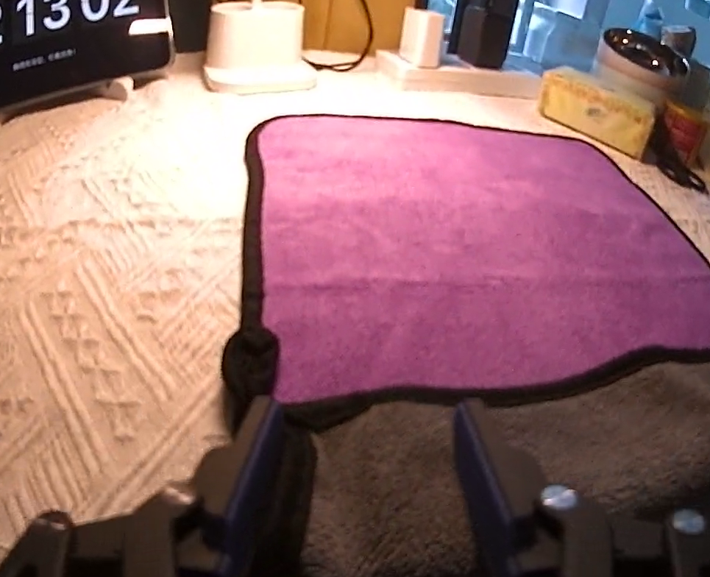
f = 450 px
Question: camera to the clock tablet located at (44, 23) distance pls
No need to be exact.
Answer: 11 in

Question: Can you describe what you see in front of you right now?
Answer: A two-sided cloth, purple on one side and grey on the other with dark edging, is partly folded on a table covered with a cream textured cloth. My two dark gripper fingers are at the bottom of the view, over the grey part. Along the back are a screen showing large digits, a white object with a wide base, a power strip with plugs, a yellow pack and a bowl-like container.

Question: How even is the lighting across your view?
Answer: Uneven, with a bright, washed-out patch at the upper left.

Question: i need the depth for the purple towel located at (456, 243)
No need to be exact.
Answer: 9 in

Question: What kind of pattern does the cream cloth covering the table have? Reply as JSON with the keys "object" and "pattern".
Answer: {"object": "cream tablecloth", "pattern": "raised, knit-like texture with diagonal lines and zigzags"}

